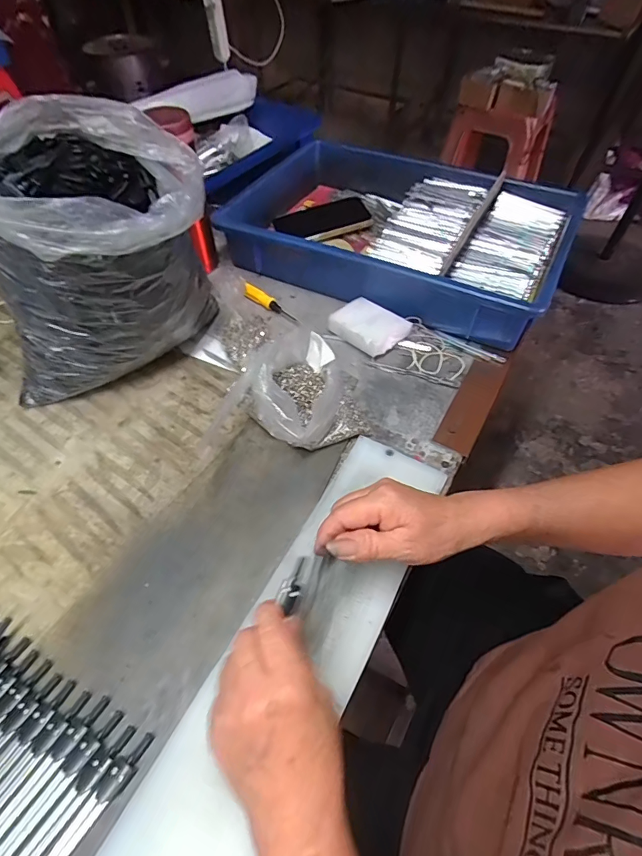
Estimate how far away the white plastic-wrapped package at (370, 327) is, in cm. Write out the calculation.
Endpoints: (336, 310), (397, 344)
Actual span ≈ 8.5 cm
Span in pixels = √((397 − 336)² + (344 − 310)²) = 70 px
Focal length ≈ 440 px
Depth = focal length × actual span ÷ span in pixels = 440 × 8.5 ÷ 70 = 53.4 cm
